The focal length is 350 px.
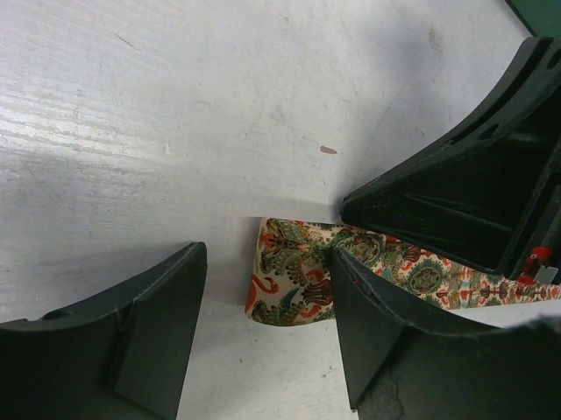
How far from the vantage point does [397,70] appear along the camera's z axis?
221mm

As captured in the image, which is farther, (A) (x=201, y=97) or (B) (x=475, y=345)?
(A) (x=201, y=97)

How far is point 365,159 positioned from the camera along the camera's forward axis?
8.26 inches

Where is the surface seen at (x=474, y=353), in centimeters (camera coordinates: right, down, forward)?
(2.5, 1.8, 4.4)

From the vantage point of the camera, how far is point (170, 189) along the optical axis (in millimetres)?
144

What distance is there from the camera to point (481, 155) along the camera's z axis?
0.149 meters

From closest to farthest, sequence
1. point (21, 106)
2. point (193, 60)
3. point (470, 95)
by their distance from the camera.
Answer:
point (21, 106)
point (193, 60)
point (470, 95)

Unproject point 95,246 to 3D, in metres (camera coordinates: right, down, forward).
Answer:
(-0.069, 0.012, 0.129)

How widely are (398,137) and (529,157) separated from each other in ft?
0.299

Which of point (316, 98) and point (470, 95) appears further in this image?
point (470, 95)

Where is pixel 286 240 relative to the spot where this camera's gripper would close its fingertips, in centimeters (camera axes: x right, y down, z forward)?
(0.8, -0.5, 0.5)

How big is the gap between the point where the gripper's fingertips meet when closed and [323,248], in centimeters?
3.1

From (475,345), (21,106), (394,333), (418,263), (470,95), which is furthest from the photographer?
(470,95)

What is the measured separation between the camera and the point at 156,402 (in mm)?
93

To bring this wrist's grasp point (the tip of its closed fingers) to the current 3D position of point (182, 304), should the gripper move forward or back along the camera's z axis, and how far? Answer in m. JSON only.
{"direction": "back", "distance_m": 0.033}

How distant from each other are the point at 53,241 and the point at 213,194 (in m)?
0.064

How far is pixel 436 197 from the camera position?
0.166 meters

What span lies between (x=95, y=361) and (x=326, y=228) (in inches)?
5.18

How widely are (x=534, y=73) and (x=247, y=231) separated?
0.138 meters

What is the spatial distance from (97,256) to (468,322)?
0.123 metres

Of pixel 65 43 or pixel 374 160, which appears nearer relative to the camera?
pixel 65 43

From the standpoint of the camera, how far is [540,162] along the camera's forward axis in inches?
5.51

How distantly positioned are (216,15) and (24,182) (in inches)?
4.02

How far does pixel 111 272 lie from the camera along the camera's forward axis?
133 mm

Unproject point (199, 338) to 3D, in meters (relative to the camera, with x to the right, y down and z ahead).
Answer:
(-0.036, 0.057, 0.156)

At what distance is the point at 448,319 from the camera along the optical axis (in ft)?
0.239

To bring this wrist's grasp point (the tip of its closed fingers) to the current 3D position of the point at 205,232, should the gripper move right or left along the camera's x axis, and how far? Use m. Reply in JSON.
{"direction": "left", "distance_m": 0.028}
